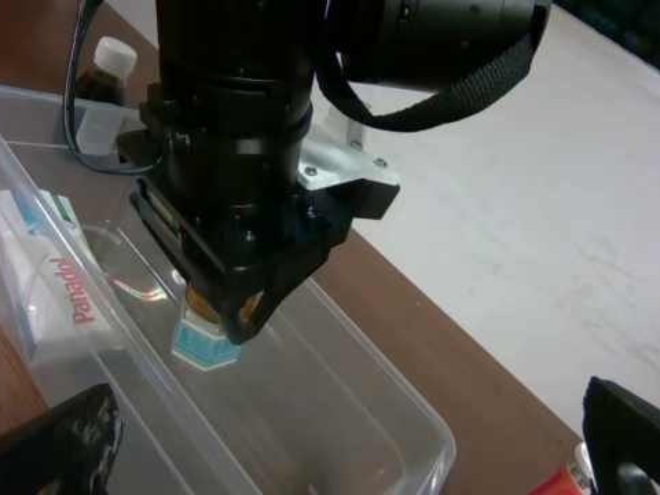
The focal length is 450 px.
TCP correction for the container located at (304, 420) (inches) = left 0.9, down 6.5
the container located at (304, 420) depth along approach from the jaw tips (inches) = 6.1
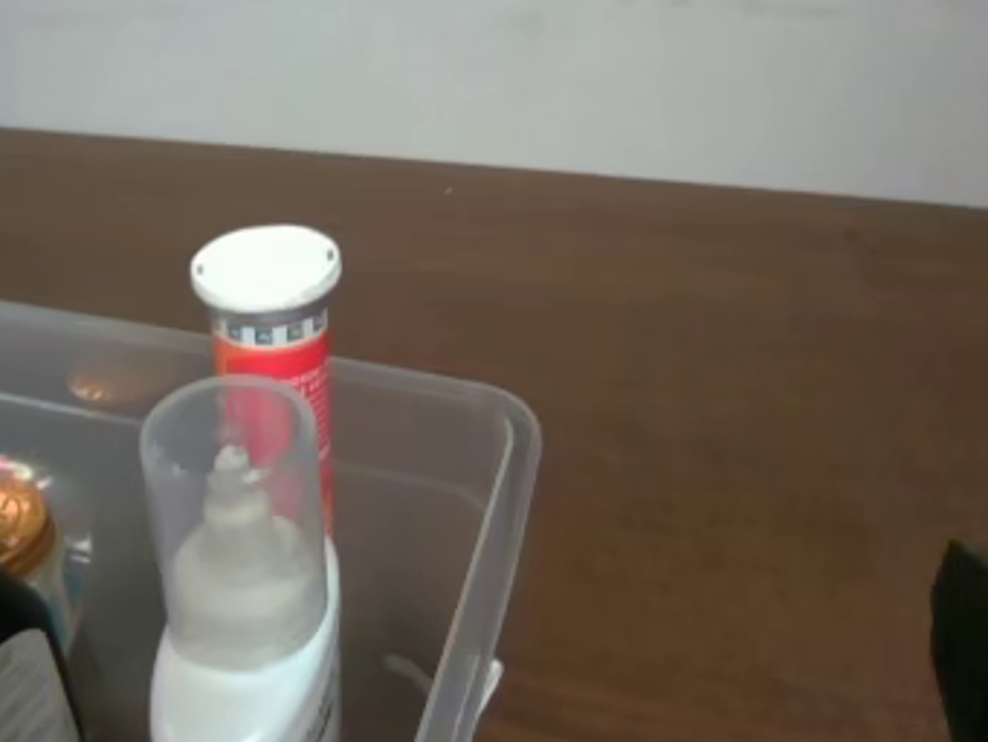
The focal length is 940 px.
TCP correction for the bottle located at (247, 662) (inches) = left 1.1, down 2.5
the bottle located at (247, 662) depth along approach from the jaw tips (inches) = 2.0
